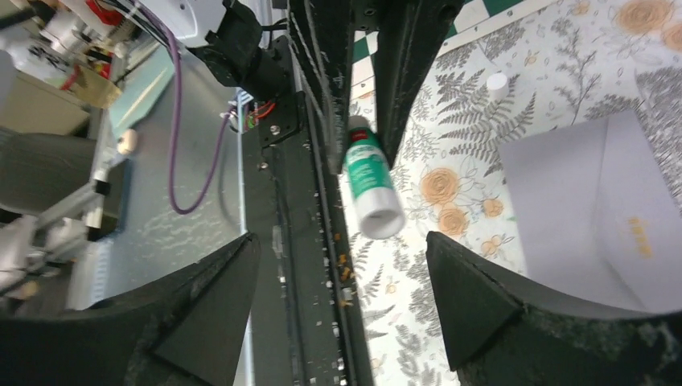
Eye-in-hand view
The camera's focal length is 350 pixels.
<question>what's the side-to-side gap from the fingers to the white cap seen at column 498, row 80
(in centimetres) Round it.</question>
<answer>Right 15cm</answer>
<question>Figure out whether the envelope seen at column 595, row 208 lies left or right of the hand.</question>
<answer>Right</answer>
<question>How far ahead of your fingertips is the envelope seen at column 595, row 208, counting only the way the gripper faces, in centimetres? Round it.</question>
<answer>9cm</answer>
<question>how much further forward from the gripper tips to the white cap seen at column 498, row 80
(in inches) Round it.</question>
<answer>9in</answer>
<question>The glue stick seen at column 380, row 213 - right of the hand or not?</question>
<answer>Yes</answer>
